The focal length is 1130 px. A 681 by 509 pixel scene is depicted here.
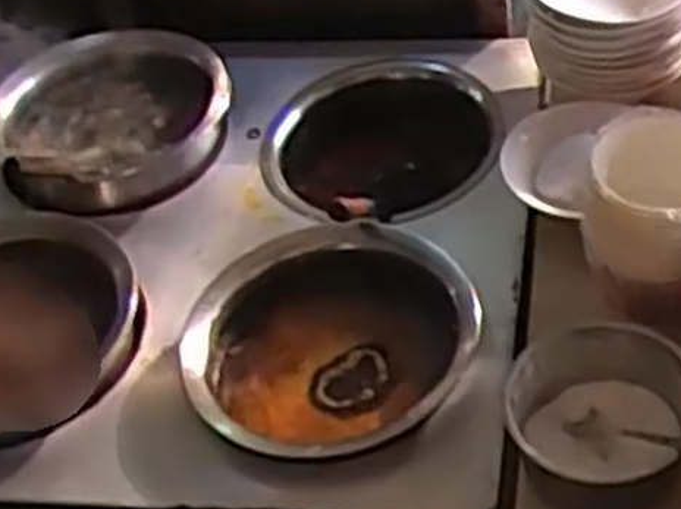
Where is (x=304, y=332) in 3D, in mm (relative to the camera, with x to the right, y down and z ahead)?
(-35, 78, 1147)

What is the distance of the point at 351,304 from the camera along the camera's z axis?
115.3 cm

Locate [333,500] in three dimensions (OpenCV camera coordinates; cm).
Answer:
(-0.5, 21.1, 97.0)

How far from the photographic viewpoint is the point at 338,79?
4.648 ft

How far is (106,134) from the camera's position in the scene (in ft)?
4.624

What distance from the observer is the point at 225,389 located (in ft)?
3.591

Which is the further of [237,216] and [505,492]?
[237,216]

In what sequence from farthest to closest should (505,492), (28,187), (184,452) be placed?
(28,187), (184,452), (505,492)

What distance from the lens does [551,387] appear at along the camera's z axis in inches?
38.01

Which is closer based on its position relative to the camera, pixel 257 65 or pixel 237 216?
pixel 237 216

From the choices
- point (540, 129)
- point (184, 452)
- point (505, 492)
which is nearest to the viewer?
point (505, 492)

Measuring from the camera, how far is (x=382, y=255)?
1151mm

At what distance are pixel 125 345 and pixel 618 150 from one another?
1.710 feet

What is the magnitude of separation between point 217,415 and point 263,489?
76mm

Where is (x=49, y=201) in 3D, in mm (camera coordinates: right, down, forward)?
(-323, -58, 1341)

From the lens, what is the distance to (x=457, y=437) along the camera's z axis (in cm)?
98.7

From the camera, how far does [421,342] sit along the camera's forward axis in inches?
44.56

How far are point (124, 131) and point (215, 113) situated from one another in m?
0.138

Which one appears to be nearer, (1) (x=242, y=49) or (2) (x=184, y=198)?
(2) (x=184, y=198)

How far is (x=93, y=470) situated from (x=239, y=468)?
0.139 m

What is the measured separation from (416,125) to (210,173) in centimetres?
24.8

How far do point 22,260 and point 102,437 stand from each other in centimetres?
27.1

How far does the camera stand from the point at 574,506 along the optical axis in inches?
35.07
